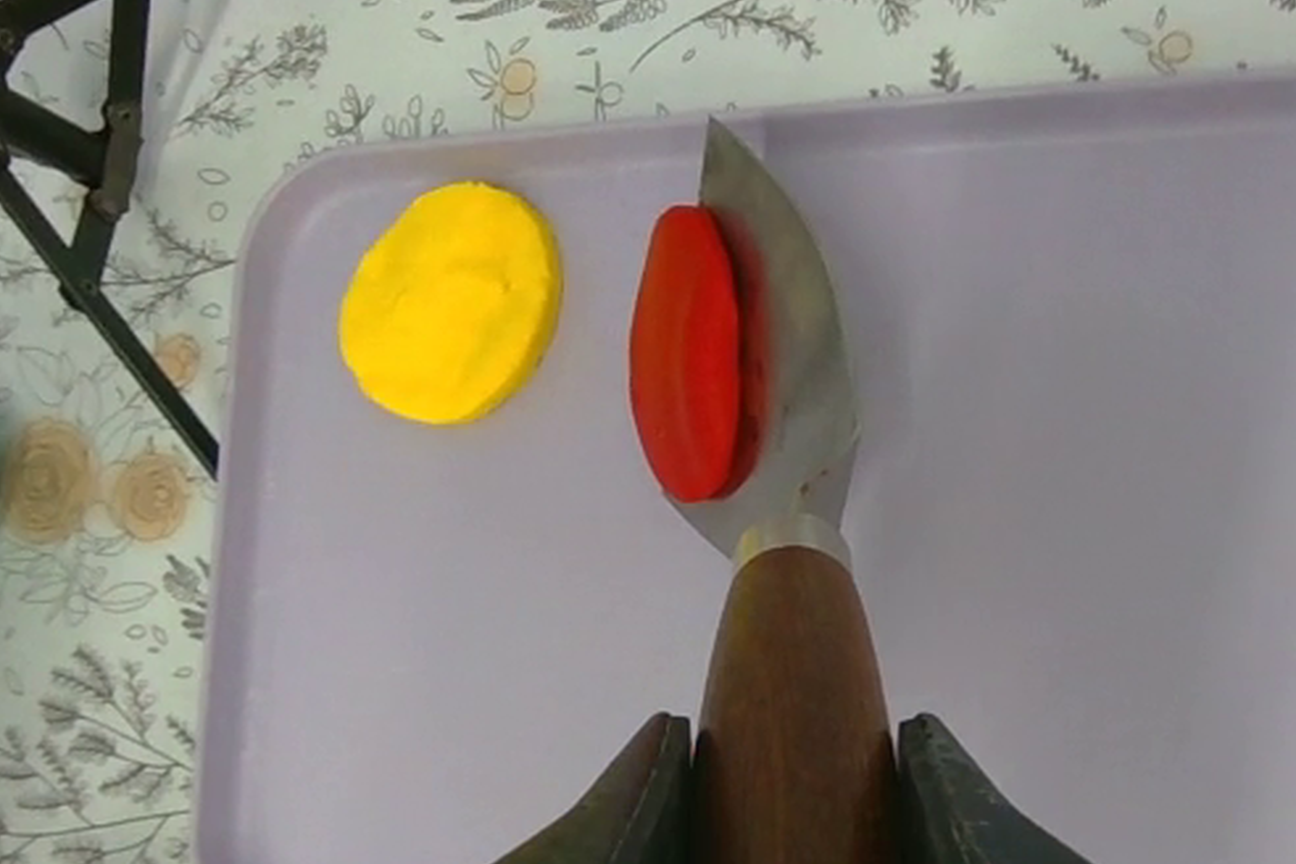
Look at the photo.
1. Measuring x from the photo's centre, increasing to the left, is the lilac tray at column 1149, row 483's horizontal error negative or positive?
Negative
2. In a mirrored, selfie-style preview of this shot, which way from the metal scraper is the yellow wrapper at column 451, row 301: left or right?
Right
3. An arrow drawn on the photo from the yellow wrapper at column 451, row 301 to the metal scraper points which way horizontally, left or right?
Right
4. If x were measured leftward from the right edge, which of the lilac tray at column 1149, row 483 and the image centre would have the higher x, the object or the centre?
The centre
